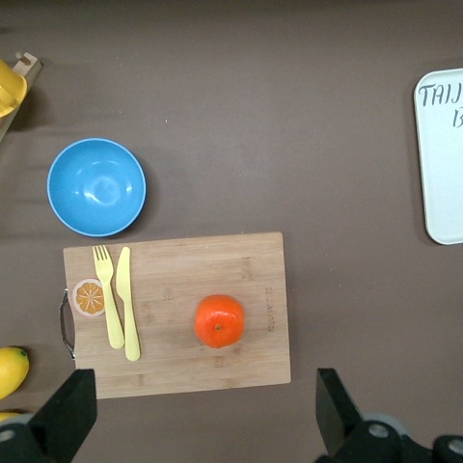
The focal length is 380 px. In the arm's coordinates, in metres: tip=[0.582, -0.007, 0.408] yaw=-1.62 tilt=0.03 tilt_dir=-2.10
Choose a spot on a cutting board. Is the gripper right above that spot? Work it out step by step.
Cutting board: at (175, 272)
Where the gripper would land: (217, 250)
Offset right in the image: about -0.064 m
Offset up in the image: about -0.032 m
Image right, in the arm's axes = (cos(yaw), sin(yaw)) = (cos(-1.62), sin(-1.62)) = (-0.049, -0.999)
Image up, in the arm's axes = (-sin(yaw), cos(yaw)) = (0.999, -0.049)
Move = offset right * image right + offset up * image up = -0.064 * (-0.049, -0.999) + (-0.032) * (0.999, -0.049) = (-0.029, 0.066) m
Target = tip + move = (0.582, -0.007) + (-0.029, 0.066) = (0.553, 0.059) m
Length of the move = sqrt((-0.029)^2 + 0.066^2) = 0.072 m
Lined up (within 0.02 m)? 0.072 >= 0.02, so no
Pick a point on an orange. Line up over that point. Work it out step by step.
Orange: at (220, 315)
Where the gripper would land: (217, 250)
Offset right in the image: about 0.003 m
Offset up in the image: about -0.083 m
Image right, in the arm's axes = (cos(yaw), sin(yaw)) = (cos(-1.62), sin(-1.62)) = (-0.049, -0.999)
Image up, in the arm's axes = (-sin(yaw), cos(yaw)) = (0.999, -0.049)
Move = offset right * image right + offset up * image up = 0.003 * (-0.049, -0.999) + (-0.083) * (0.999, -0.049) = (-0.083, 0.001) m
Target = tip + move = (0.582, -0.007) + (-0.083, 0.001) = (0.499, -0.006) m
Length of the move = sqrt((-0.083)^2 + 0.001^2) = 0.083 m
Lined up already (within 0.02 m)? 0.083 >= 0.02, so no
